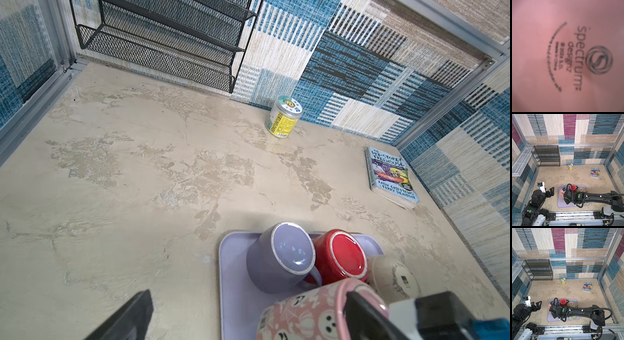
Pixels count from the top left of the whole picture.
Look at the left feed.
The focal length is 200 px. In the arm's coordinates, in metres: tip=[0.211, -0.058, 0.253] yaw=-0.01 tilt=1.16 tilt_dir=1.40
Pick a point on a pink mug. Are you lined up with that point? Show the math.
Pink mug: at (302, 321)
Spot straight below the gripper: (185, 321)
Error right in the picture: about 0.087 m
Error up in the picture: about -0.008 m
Picture right, in the arm's axes = (cos(yaw), sin(yaw)) = (cos(-0.01), sin(-0.01)) = (1.000, -0.010)
Picture up, in the arm's axes = (-sin(yaw), cos(yaw)) = (0.010, 1.000)
Move = error right * picture right + error up * picture up = 0.087 * (1.000, -0.010) + (-0.008) * (0.010, 1.000) = (0.087, -0.009) m
Goal = tip + move = (0.211, -0.058) + (0.087, -0.009) = (0.298, -0.067) m
Length of the move = sqrt(0.087^2 + (-0.009)^2) = 0.087 m
Lined up (within 0.02 m)? 0.087 >= 0.02, so no
